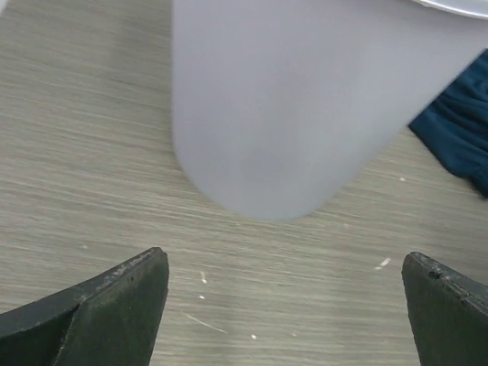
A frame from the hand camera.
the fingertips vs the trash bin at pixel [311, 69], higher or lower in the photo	lower
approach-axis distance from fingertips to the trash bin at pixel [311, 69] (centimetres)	11
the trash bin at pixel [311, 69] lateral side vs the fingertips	right
